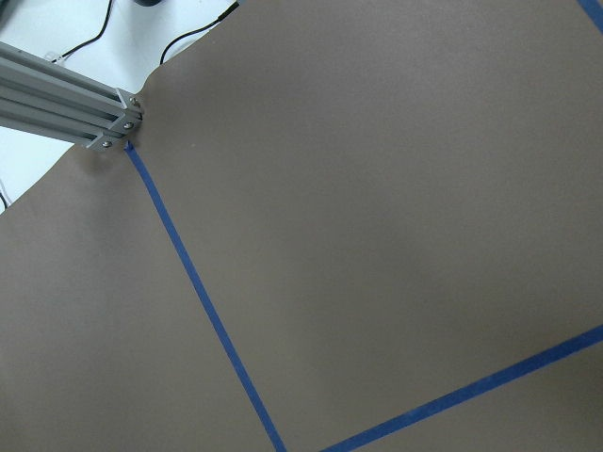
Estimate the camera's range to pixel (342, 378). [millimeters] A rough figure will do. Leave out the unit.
376
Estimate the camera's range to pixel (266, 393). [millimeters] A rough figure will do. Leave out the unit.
402
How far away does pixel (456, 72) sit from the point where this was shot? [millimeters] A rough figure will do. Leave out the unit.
348
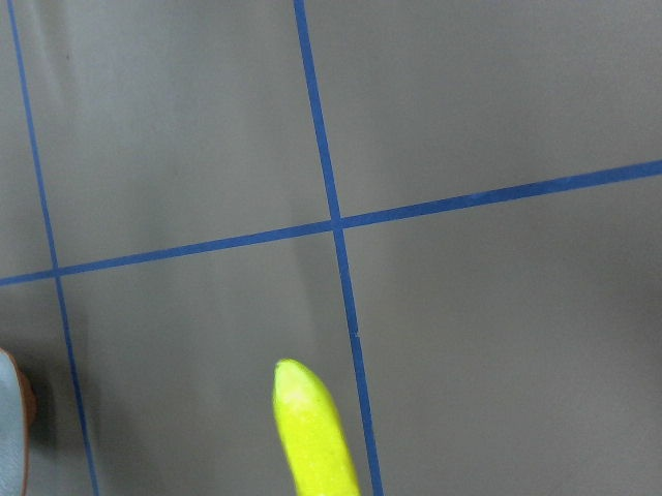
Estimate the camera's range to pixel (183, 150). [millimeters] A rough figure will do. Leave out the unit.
509
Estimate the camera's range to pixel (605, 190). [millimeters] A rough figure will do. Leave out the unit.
350
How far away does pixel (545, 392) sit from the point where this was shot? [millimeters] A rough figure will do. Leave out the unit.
379
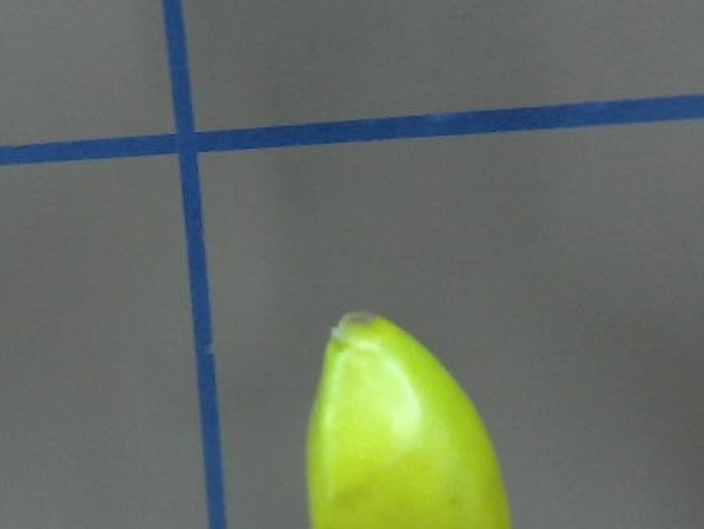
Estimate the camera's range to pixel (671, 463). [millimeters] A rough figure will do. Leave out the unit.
333
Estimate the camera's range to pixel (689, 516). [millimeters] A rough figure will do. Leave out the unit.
333
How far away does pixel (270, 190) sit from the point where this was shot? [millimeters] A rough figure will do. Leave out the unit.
366
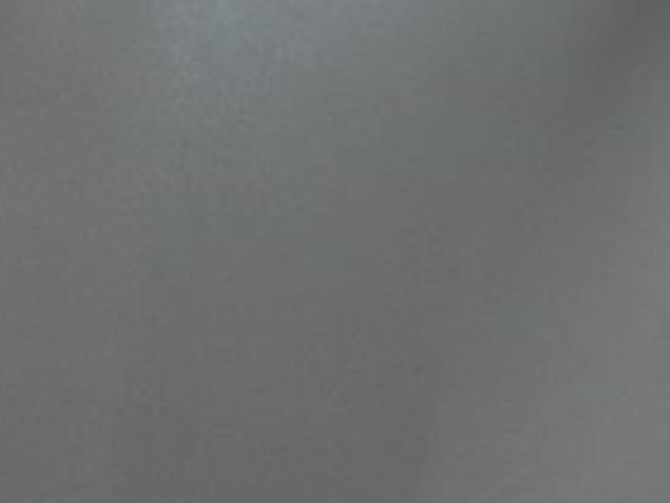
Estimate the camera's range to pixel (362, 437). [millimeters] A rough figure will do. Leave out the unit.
371
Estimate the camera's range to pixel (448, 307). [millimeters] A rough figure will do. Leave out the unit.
400
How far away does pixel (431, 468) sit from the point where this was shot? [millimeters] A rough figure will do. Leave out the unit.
387
